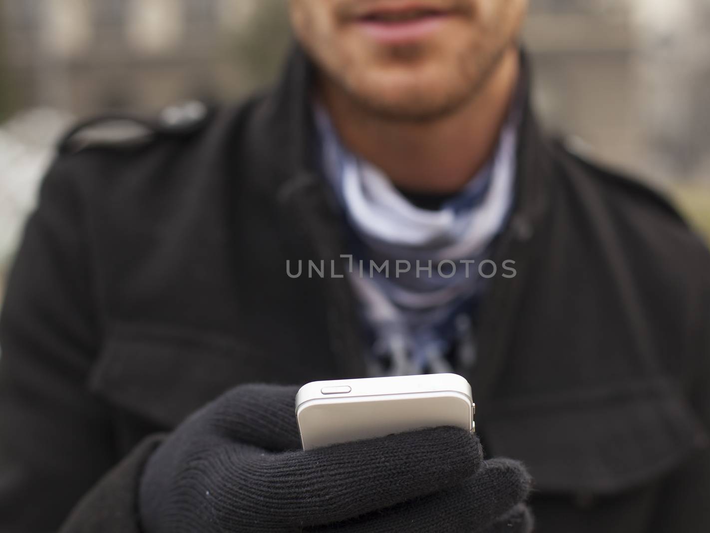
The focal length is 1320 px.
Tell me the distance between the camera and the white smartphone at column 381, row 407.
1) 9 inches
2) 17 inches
2
